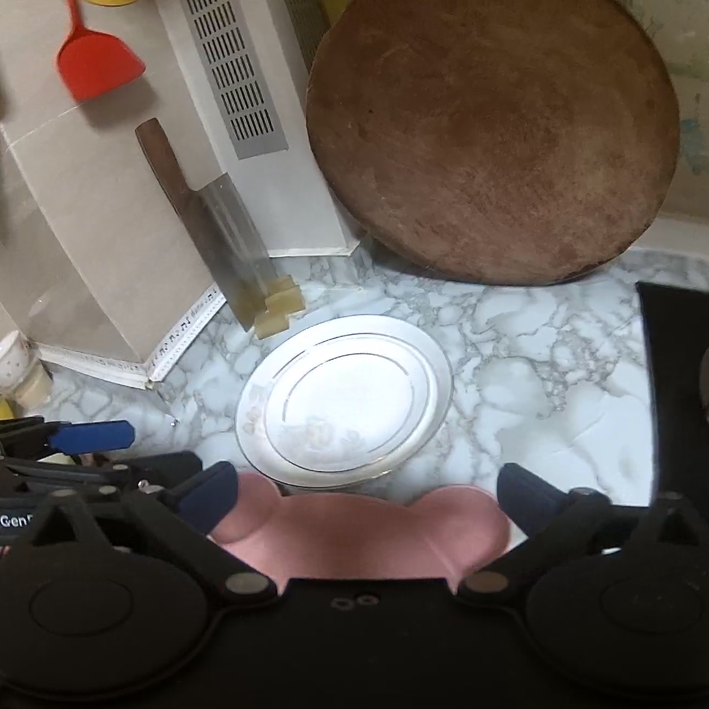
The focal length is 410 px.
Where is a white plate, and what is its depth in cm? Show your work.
Location: (354, 392)
Opposite edges: (238, 437), (449, 366)
Size in the image = sqrt((449 - 238)^2 + (437 - 366)^2) = 223 px
Physical size: about 20.2 cm
Depth = focal length * physical size / size in the image = 410 * 20.2 / 223 = 37.1 cm
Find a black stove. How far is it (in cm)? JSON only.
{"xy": [706, 372], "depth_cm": 29.5}
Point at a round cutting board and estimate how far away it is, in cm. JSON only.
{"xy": [503, 141], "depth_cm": 32.6}
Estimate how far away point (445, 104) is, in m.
0.314
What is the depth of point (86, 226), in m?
0.310
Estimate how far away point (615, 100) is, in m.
0.250
